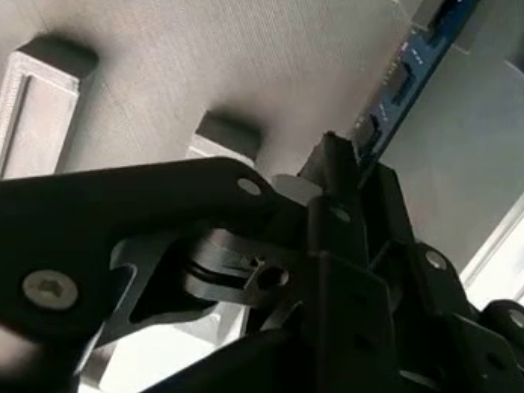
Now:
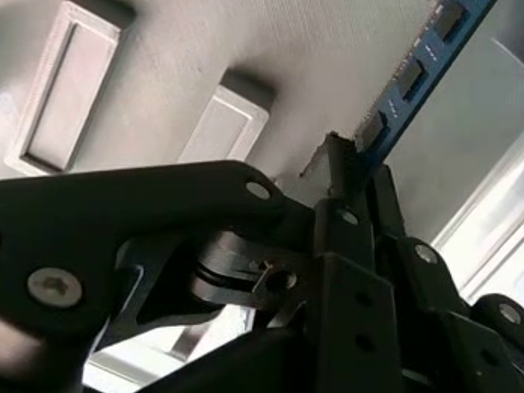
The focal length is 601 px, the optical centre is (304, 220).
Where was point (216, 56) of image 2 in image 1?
[192, 99]
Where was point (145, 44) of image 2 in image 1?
[112, 91]
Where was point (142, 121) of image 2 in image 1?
hidden
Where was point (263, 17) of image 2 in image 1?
[242, 53]
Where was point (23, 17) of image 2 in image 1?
out of view
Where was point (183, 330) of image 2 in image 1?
hidden
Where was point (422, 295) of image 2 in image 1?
on the gripper
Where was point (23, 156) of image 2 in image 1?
out of view
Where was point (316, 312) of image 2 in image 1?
on the gripper
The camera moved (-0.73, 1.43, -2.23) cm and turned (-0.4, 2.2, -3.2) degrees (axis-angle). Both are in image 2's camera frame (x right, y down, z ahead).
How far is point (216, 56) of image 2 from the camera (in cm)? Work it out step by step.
In image 1: (192, 99)
Lens distortion: small
Corrected for the turn = (192, 99) rotated by (0.4, -2.2, 3.2) degrees = (175, 87)
Shift in x = 175 - 216 = -41 px
Pixels from centre = 175 - 304 = -129 px
Depth = (focal length * move right - pixels from centre * move ahead) / shift = (601 * (-0.73) - (-129) * (-2.23)) / (-41) = (-438.73 - 287.67) / (-41) = -726.4 / (-41) = 17.7 cm
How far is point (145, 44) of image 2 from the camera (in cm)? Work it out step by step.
In image 1: (112, 91)
Lens distortion: small
Corrected for the turn = (112, 91) rotated by (0.4, -2.2, 3.2) degrees = (94, 74)
Shift in x = 94 - 145 = -51 px
Pixels from centre = 94 - 304 = -210 px
Depth = (focal length * move right - pixels from centre * move ahead) / shift = (601 * (-0.73) - (-210) * (-2.23)) / (-51) = (-438.73 - 468.3) / (-51) = -907.03 / (-51) = 17.8 cm
